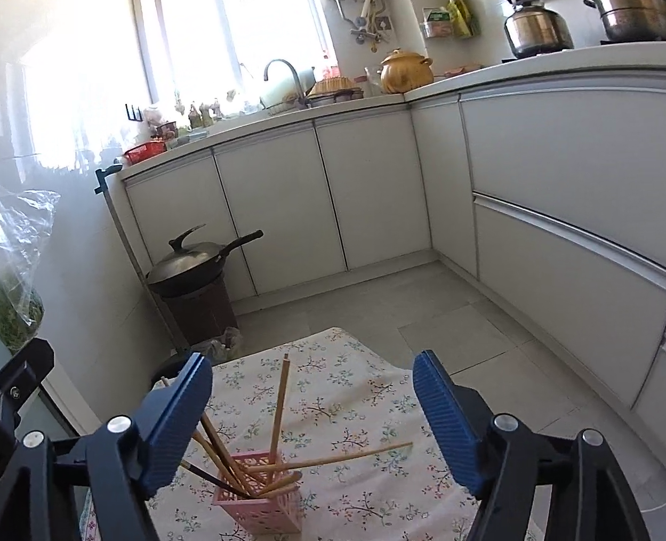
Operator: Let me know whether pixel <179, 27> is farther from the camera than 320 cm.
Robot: No.
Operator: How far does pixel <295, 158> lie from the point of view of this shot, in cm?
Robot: 120.0 cm, roughly.
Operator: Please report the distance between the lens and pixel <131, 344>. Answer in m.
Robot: It's about 0.922 m away.
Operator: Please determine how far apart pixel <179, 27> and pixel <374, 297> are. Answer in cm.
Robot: approx 190.6 cm
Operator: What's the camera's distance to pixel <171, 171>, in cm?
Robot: Maybe 112.4 cm.
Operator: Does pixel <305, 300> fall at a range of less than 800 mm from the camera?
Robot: No.
